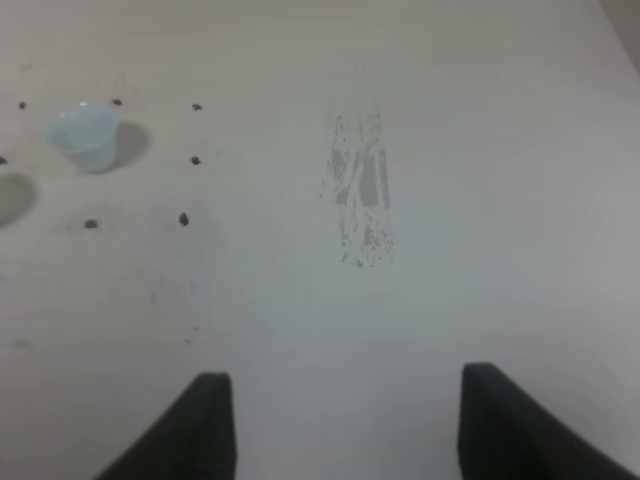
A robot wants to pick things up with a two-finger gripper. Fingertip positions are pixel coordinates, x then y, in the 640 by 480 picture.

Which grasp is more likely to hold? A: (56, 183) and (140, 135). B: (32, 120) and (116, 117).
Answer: A

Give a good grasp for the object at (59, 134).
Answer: [[45, 168], [139, 136]]

